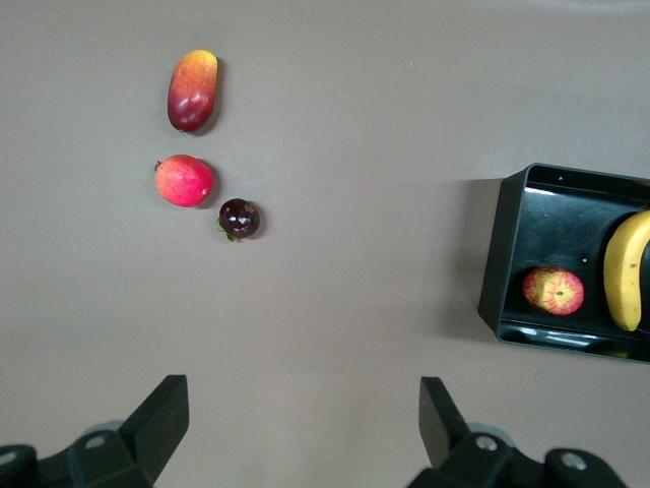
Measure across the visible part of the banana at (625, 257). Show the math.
True size ≈ 16.4 cm
Opposite edges: (618, 325), (630, 216)
Size in the image = √((630 - 618)² + (325 - 216)²) = 110 px
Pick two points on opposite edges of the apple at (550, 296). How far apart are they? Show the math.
True size ≈ 6.5 cm
Opposite edges: (545, 311), (561, 269)
Size in the image = √((561 - 545)² + (311 - 269)²) = 45 px
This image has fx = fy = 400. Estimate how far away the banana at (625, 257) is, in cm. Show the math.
Depth = focal length × true size / size in the image = 400 × 16.4 / 110 = 59.6 cm
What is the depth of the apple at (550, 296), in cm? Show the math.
Depth = focal length × true size / size in the image = 400 × 6.5 / 45 = 57.8 cm
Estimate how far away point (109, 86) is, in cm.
61.7
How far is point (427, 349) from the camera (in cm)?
63.5
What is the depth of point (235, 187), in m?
0.624
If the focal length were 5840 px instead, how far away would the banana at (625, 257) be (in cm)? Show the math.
Depth = focal length × true size / size in the image = 5840 × 16.4 / 110 = 870.7 cm
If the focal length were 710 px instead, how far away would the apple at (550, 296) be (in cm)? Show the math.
Depth = focal length × true size / size in the image = 710 × 6.5 / 45 = 102.6 cm
